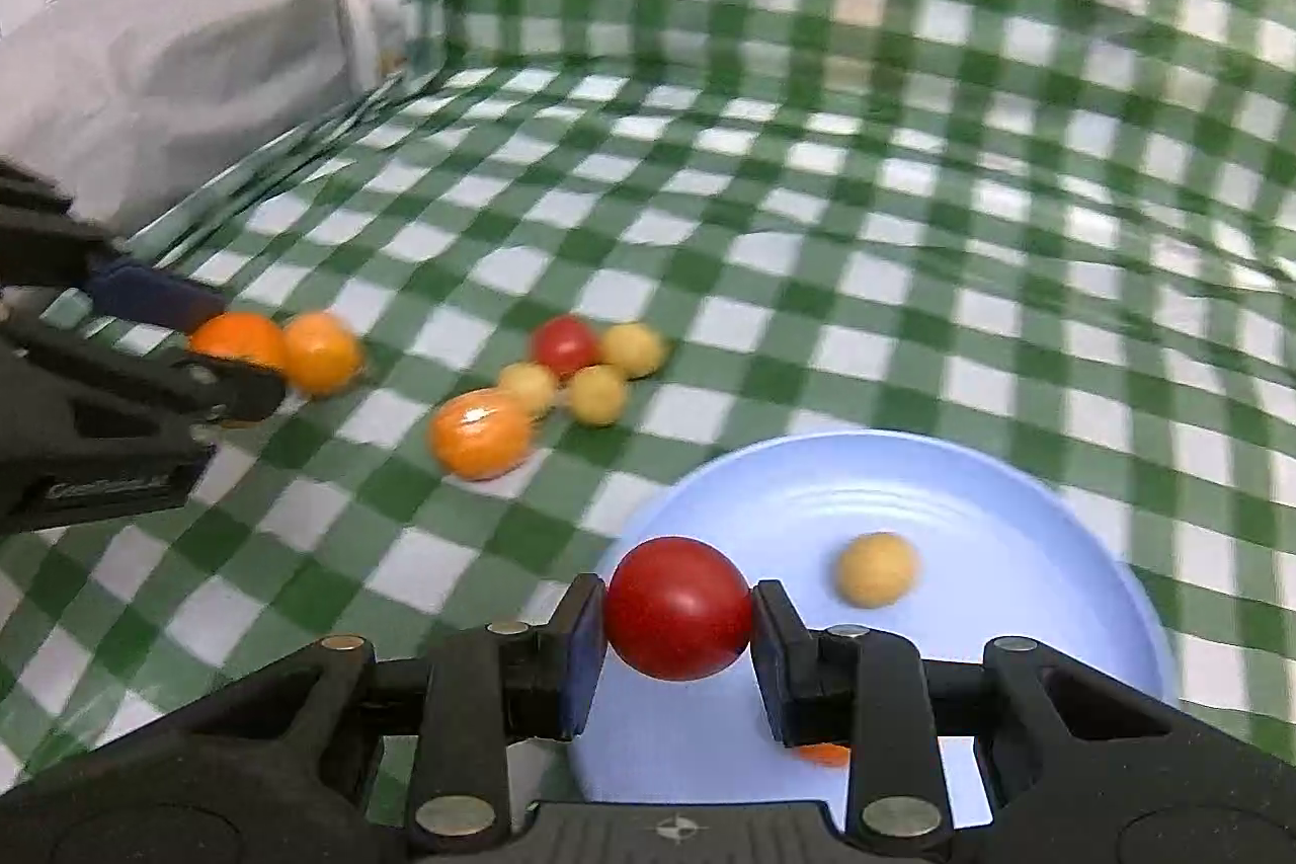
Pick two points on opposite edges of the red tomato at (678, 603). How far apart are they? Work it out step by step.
True span ≈ 2.8 cm
Edge pixels: (678, 537), (678, 681)
Apparent span = 681 − 537 = 144 px
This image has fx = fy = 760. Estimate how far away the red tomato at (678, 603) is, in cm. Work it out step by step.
Depth = focal length × true span / apparent span = 760 × 2.8 / 144 = 14.8 cm
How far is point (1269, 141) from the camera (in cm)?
42.3
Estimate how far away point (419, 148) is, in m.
0.49
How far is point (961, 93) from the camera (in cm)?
50.6
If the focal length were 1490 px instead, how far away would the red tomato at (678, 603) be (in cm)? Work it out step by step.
Depth = focal length × true span / apparent span = 1490 × 2.8 / 144 = 29.0 cm
